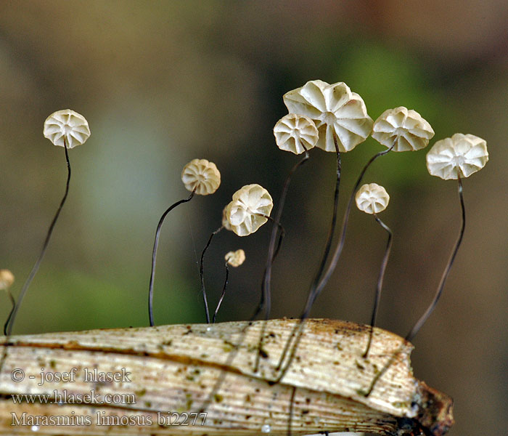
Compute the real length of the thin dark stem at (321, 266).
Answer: 1.4 centimeters
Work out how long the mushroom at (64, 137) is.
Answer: 1.5 centimeters
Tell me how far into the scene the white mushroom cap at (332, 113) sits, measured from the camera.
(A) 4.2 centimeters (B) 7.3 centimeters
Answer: (A)
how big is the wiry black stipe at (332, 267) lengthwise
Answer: 1.6 centimeters
